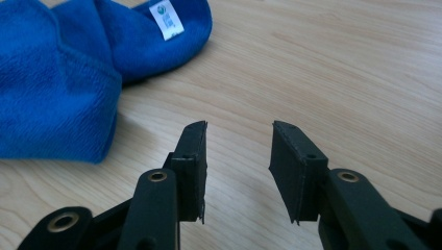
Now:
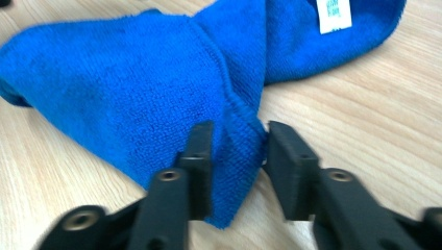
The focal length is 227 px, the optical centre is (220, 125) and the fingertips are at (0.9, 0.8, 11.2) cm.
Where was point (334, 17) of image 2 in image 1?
[171, 27]
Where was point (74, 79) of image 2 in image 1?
out of view
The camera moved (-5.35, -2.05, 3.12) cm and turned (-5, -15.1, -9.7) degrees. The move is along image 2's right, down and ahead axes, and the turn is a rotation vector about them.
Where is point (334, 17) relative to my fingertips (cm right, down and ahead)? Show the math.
Same point in image 1: (171, 27)
Lens distortion: small
With the camera's turn undone = (171, 27) rotated by (5, 15.1, 9.7) degrees = (250, 2)
Shift in x = 250 - 334 = -84 px
Pixels from centre = 250 - 220 = 30 px
Depth = (focal length * move right - pixels from centre * move ahead) / shift = (227 * (-5.35) - 30 * 3.12) / (-84) = (-1214.45 - 93.6) / (-84) = -1308.05 / (-84) = 15.6 cm
Right of the camera ≈ 8.0 cm
Down from the camera ≈ -7.5 cm
Offset = (right, down, depth) - fingertips = (8.0, -7.5, 15.6) - (0.9, 0.8, 11.2) = (7.1, -8.3, 4.4) cm
Is that point where the fingertips would close? no
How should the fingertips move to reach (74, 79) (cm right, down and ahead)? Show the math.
Same point in image 1: out of view, so can't triangulate
Depth ≈ 10.8 cm
Right of the camera = (x - centre x) * depth / focal length = (74 - 220) * 10.8 / 227 = -6.9 cm
Down from the camera = (y - centre y) * depth / focal length = (79 - 125) * 10.8 / 227 = -2.2 cm
Offset = (right, down, depth) - fingertips = (-6.9, -2.2, 10.8) - (0.9, 0.8, 11.2) = (-7.8, -3.0, -0.4) cm
Is that point where the fingertips would close? no
